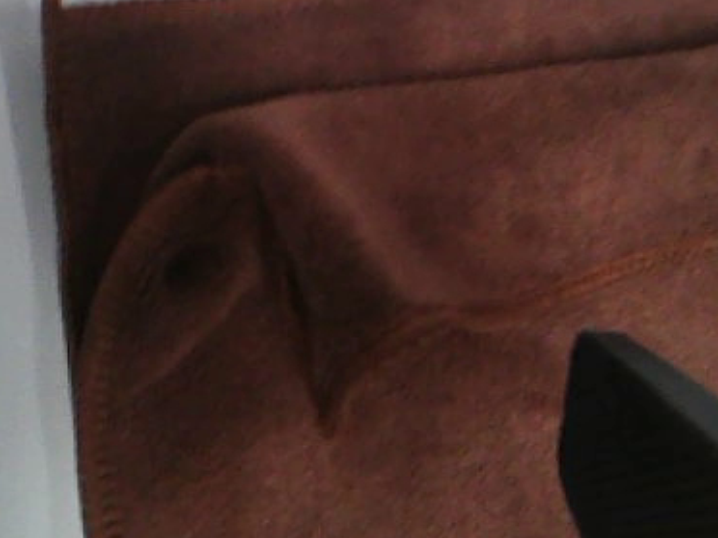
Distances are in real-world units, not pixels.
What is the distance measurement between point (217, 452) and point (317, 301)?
1.30 inches

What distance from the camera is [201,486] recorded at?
6.99 inches

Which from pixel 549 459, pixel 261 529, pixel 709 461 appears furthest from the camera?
pixel 549 459

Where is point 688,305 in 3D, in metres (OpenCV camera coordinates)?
(0.072, 0.007, 0.221)

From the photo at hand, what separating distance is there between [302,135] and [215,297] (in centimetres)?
3.4

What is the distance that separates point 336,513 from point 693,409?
10.1cm

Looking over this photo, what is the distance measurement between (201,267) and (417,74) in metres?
0.059

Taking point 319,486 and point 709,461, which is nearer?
point 709,461

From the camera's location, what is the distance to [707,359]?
225 mm

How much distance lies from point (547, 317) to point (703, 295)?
0.133 ft

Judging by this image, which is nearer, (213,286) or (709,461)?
(709,461)

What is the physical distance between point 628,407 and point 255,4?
0.104 m

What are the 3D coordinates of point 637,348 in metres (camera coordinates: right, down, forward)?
(0.033, 0.009, 0.119)

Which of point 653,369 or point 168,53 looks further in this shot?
point 168,53

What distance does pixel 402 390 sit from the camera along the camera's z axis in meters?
0.194

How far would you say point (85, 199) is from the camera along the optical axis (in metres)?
0.164

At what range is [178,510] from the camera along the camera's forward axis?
0.176m

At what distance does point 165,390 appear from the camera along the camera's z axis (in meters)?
0.172

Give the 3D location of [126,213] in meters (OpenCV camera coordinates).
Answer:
(-0.042, -0.010, 0.168)

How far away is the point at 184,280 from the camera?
17.2cm

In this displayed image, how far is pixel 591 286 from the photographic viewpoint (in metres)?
0.210

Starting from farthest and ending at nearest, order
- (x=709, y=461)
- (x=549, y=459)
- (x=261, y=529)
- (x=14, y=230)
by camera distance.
(x=549, y=459) > (x=261, y=529) > (x=14, y=230) > (x=709, y=461)

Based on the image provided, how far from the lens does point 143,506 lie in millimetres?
172
